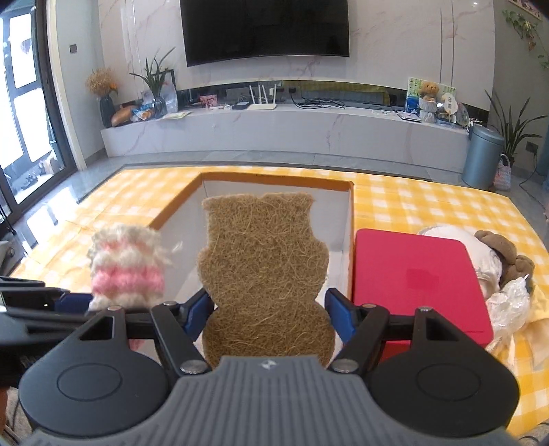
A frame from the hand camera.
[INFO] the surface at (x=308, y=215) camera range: 12 cm
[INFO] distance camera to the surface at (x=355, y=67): 145 cm
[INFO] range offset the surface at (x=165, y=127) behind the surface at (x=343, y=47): 53 cm
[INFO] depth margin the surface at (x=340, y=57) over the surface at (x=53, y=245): 101 cm
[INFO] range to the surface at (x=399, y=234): 22 cm
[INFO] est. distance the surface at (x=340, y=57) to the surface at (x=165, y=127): 143 cm
